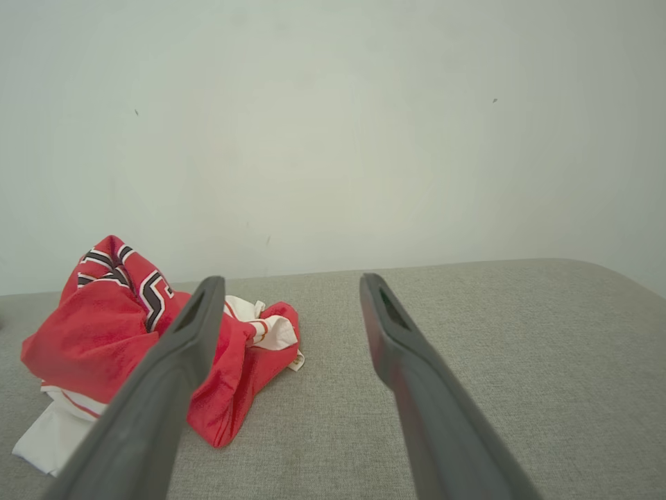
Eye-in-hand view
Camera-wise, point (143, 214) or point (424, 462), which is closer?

point (424, 462)

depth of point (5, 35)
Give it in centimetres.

51.7 cm

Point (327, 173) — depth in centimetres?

58.8 cm

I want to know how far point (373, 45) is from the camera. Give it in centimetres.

52.9 cm

